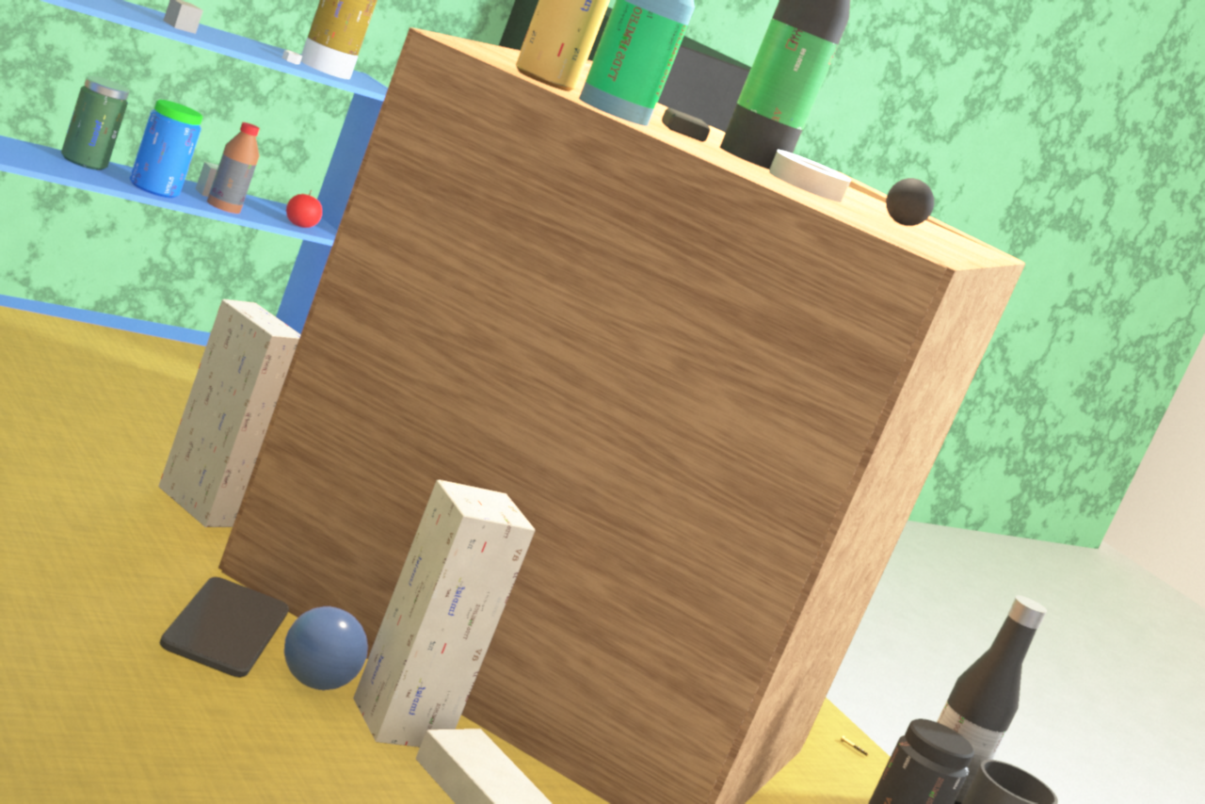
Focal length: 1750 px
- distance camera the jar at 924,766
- 1.51 meters
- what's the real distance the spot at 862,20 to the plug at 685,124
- 3.59 meters
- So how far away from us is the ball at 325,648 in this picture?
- 1.38 meters
